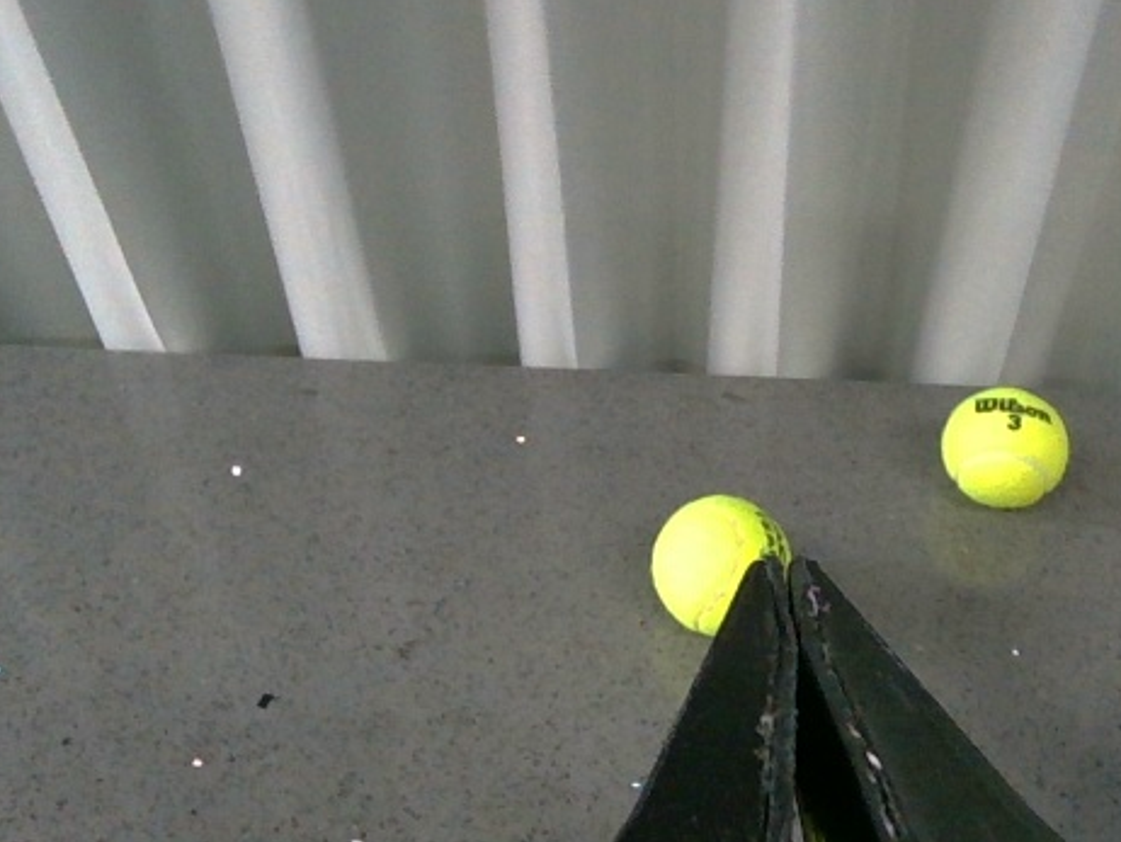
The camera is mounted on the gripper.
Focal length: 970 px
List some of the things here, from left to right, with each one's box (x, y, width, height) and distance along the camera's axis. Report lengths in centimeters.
yellow tennis ball: [650, 495, 141, 141]; 44.3 cm
yellow tennis ball: [941, 388, 129, 122]; 52.4 cm

